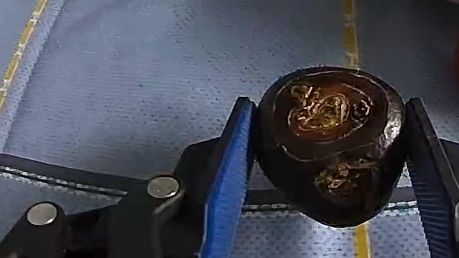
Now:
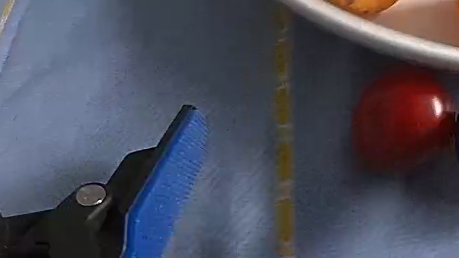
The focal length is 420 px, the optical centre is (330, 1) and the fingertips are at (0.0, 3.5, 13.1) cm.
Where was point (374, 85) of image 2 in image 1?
[436, 19]
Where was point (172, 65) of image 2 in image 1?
[246, 3]
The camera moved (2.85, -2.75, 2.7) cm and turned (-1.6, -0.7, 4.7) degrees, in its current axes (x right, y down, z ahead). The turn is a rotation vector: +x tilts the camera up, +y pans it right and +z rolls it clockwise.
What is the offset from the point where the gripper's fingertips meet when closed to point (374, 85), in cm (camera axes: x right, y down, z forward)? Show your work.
Match in image 1: (436, 19)
Lens distortion: small
Corrected for the turn = (436, 19) rotated by (1.6, 0.7, -4.7) degrees = (442, -2)
Parallax in y = -2 - 85 = -87 px
Pixels from centre = -2 - 1 = -3 px
Depth = (focal length × move down - pixels from centre × move ahead) / parallax = (420 × (-2.75) - (-3) × 2.7) / (-87) = (-1155 - (-8.1)) / (-87) = -1146.9 / (-87) = 13.2 cm
Right of the camera = (x - centre x) × depth / focal length = (374 - 330) × 13.2 / 420 = 1.4 cm
Down from the camera = (y - centre y) × depth / focal length = (85 - 1) × 13.2 / 420 = 2.6 cm
From the fingertips = (right, down, depth) - fingertips = (1.4, 2.6, 13.2) - (0.0, 3.5, 13.1) = (1.4, -0.9, 0.1) cm
Would the fingertips close on that exact spot? yes
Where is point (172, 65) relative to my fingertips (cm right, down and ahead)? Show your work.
Match in image 1: (246, 3)
Lens distortion: too large to triangulate
Depth by eye ≈ 16.0 cm
Right of the camera ≈ -6.4 cm
Down from the camera ≈ 2.6 cm
From the fingertips = (right, down, depth) - fingertips = (-6.4, 2.6, 16.0) - (0.0, 3.5, 13.1) = (-6.4, -0.9, 2.9) cm
Would the fingertips close on that exact spot? no
